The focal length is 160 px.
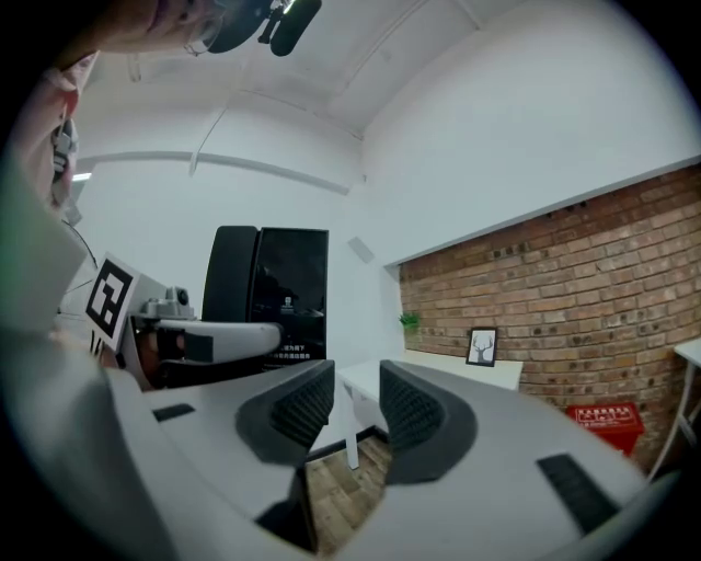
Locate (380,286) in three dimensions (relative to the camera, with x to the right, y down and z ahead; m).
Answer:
(0.183, 0.067, 1.222)

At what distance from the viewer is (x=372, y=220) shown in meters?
1.363

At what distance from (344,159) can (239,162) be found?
0.976 m

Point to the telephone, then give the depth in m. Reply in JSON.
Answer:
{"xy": [274, 290], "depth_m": 0.142}

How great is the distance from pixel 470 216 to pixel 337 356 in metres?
1.147

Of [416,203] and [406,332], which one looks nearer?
[416,203]

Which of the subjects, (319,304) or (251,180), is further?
(251,180)

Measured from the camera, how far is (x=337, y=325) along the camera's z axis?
1100mm

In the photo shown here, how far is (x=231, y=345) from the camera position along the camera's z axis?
0.334 ft

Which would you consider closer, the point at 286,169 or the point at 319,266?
the point at 319,266

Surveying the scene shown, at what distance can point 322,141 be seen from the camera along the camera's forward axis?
1360mm

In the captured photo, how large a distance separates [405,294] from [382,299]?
0.197 meters

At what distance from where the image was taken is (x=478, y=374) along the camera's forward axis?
584 mm

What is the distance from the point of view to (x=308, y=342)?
0.453ft

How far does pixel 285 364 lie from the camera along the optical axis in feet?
0.423

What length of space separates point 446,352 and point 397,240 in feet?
2.697

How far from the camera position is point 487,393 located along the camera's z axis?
0.169ft

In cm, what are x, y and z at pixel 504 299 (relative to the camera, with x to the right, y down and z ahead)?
(76.0, 11.3, 67.6)
